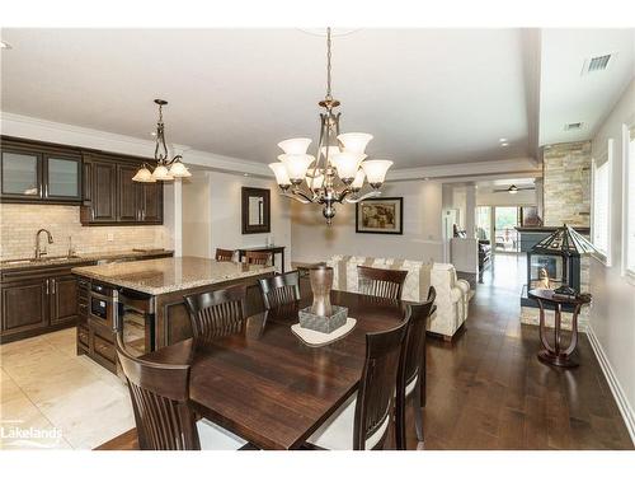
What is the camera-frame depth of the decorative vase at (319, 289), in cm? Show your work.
Edges: (320, 263), (320, 316)
Physical span parallel to the image plane ≈ 32.8 cm
Span in the image = 316 - 263 = 53 px
Focal length ≈ 320 px
Distance from the camera = focal length × physical span / span in the image = 320 × 32.8 / 53 = 198.0 cm
